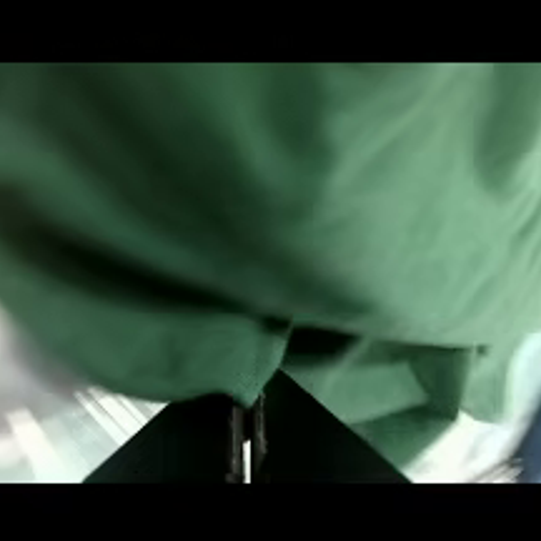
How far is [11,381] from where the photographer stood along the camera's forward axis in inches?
4.89

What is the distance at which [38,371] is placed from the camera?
128 mm

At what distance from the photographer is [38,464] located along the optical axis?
0.461 ft

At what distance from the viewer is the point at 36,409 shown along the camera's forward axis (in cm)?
13.2

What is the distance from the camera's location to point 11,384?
125 mm

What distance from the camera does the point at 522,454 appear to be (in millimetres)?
583
